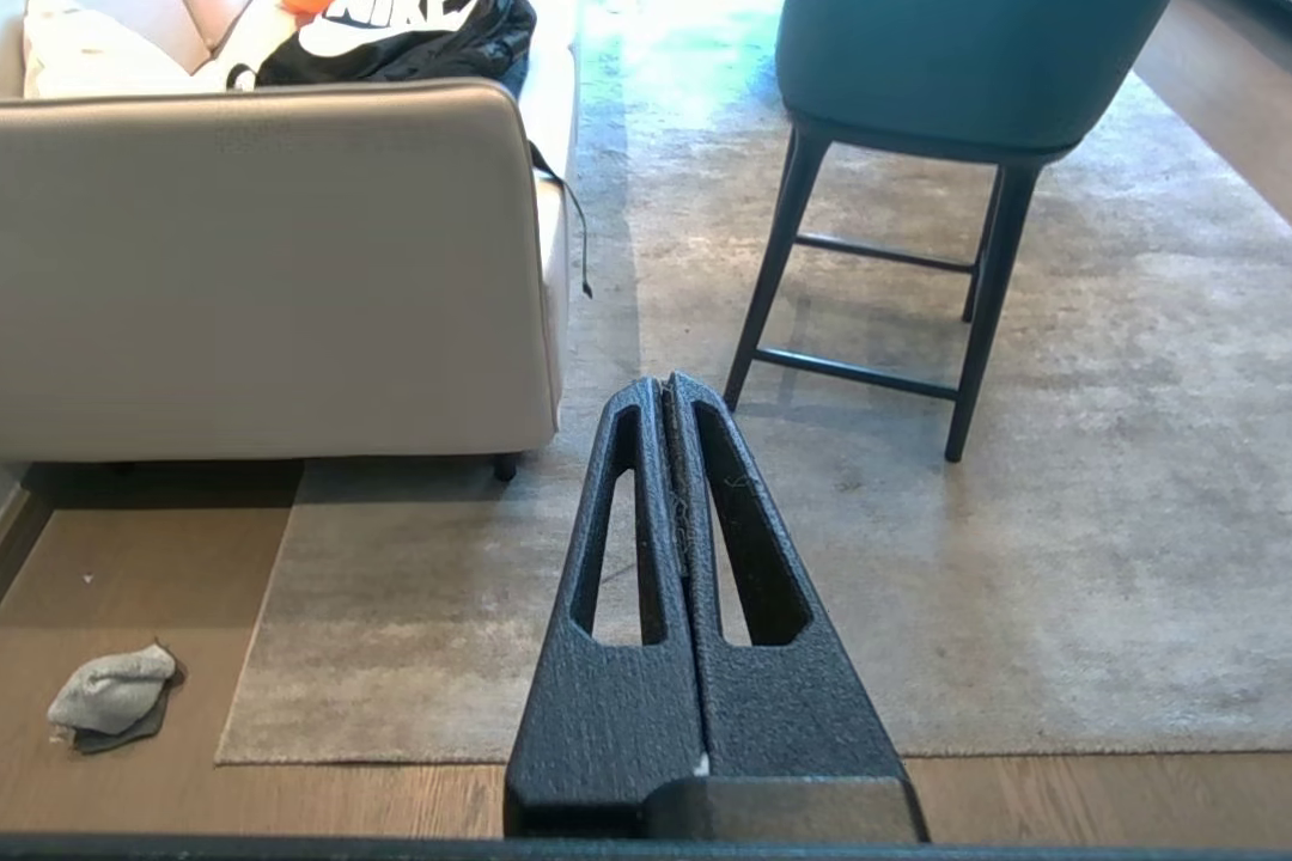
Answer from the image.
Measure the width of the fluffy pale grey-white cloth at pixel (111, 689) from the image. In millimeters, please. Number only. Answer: 94
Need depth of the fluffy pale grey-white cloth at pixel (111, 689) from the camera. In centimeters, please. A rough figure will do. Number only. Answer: 96
